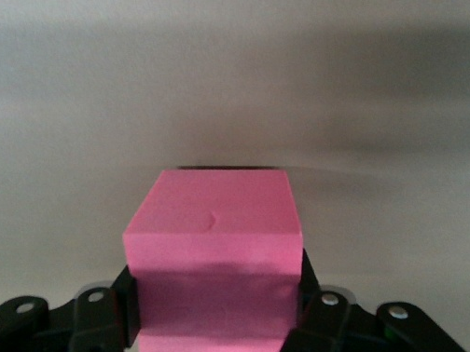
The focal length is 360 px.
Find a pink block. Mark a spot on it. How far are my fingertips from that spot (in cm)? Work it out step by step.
Where the fingertips would meet: at (222, 274), depth ≈ 16.4 cm
Pink block: at (212, 236), depth ≈ 11.8 cm
Forward = object depth - fingertip depth = 11.8 - 16.4 = -4.6 cm
Right of the fingertips ≈ 0.0 cm
Down from the fingertips ≈ -3.0 cm
Total distance = sqrt(forward^2 + right^2 + down^2) = sqrt((-4.6)^2 + 0.0^2 + (-3.0)^2) = 5.5 cm
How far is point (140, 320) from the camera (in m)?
0.128
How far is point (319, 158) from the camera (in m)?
0.176
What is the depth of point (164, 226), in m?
0.122
